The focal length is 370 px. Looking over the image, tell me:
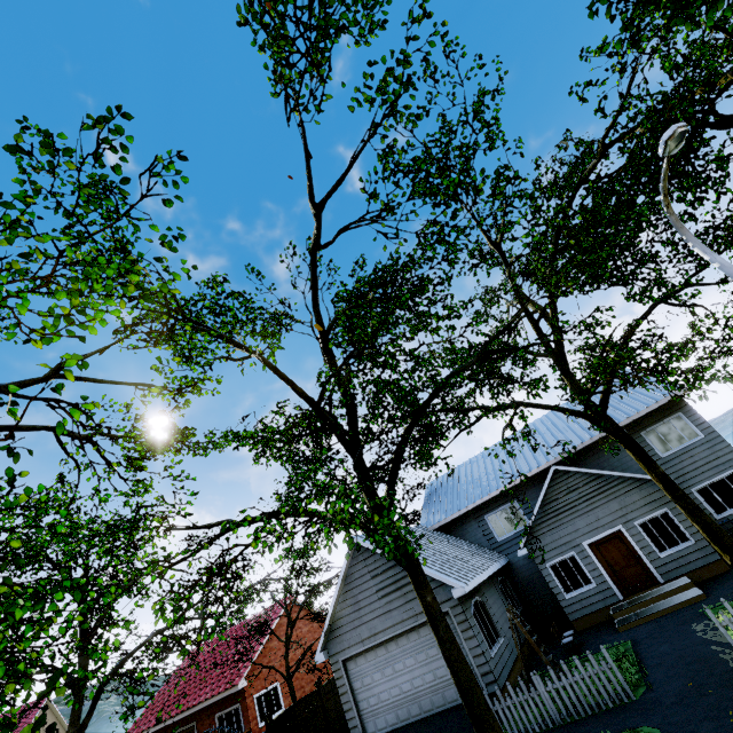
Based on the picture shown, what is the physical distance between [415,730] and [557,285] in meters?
14.7

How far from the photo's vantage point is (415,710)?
12.7 m

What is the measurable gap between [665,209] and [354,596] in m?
16.1

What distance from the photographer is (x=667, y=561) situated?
46.7ft

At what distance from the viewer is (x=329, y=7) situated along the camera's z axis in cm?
657

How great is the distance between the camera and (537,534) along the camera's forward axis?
16625 mm

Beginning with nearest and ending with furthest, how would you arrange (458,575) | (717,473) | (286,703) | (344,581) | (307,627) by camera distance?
(458,575)
(344,581)
(717,473)
(286,703)
(307,627)

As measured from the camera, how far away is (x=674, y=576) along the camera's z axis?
46.0ft

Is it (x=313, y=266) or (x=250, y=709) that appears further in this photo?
(x=250, y=709)

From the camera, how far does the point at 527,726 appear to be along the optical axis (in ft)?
31.8

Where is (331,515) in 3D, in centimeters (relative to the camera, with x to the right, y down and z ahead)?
(-67, 287, 704)

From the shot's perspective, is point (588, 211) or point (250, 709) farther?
point (250, 709)

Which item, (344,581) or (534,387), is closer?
(534,387)

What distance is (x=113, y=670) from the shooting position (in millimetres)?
16031

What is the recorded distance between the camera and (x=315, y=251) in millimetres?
9461

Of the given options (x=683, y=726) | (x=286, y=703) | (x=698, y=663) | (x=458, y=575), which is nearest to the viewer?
(x=683, y=726)

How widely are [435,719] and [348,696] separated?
142 inches

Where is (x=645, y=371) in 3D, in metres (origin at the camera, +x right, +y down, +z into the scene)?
(7.42, 0.14, 9.75)

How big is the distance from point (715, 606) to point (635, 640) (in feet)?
8.44

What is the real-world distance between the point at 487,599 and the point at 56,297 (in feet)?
56.8

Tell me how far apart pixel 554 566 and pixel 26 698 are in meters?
17.3

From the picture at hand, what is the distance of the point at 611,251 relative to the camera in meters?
8.29

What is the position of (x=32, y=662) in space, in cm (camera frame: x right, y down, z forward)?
(-577, 512, 633)
